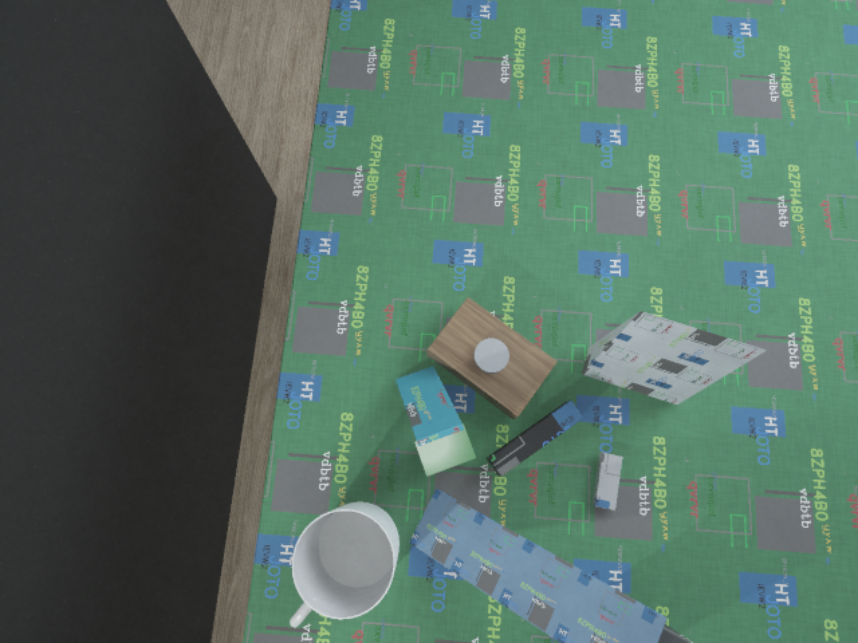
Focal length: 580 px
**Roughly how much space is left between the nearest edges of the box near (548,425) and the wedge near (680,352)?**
~4.0 cm

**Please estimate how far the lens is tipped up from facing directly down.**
~14 degrees

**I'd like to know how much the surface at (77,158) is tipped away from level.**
~90 degrees

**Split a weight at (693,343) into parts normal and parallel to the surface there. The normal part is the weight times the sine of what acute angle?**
~11 degrees

